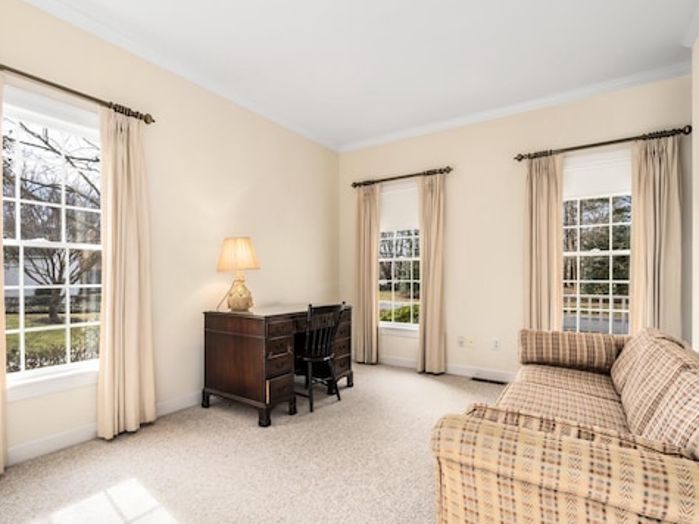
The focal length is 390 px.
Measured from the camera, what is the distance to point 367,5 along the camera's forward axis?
2679 mm

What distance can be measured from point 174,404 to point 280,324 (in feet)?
3.75

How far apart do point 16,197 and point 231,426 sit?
7.15 feet

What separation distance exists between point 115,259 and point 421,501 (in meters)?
2.50

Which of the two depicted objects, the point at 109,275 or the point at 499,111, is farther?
the point at 499,111

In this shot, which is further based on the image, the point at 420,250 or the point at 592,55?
the point at 420,250

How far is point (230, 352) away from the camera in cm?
322

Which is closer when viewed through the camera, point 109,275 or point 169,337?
point 109,275

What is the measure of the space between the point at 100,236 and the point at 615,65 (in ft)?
14.6

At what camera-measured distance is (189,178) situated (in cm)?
337

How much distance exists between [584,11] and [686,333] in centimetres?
270

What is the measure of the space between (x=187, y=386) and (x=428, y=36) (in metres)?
3.45

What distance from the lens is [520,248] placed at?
426 cm

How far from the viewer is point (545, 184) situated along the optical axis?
408 centimetres

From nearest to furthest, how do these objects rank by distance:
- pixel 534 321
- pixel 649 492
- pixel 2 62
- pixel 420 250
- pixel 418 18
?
pixel 649 492 < pixel 2 62 < pixel 418 18 < pixel 534 321 < pixel 420 250

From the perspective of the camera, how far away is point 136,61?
2.99 meters

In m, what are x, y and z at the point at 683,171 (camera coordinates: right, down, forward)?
(2.81, -0.76, 3.58)

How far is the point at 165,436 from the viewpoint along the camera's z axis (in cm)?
270

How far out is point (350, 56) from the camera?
329 centimetres

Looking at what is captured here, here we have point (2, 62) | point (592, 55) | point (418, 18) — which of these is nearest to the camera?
point (2, 62)

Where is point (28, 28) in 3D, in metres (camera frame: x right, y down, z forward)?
(-2.04, -1.48, 2.36)

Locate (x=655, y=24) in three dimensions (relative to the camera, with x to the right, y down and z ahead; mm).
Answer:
(2171, -1694, 3034)

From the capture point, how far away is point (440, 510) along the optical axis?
1.23m
